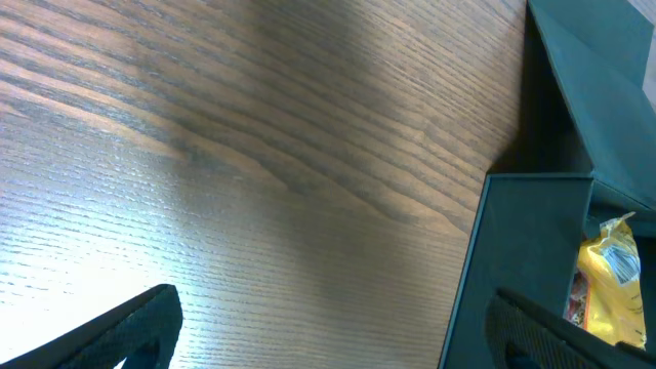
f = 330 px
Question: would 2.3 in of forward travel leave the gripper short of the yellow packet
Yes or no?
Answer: yes

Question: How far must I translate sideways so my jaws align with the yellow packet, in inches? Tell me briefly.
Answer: Just about 7.2 in right.

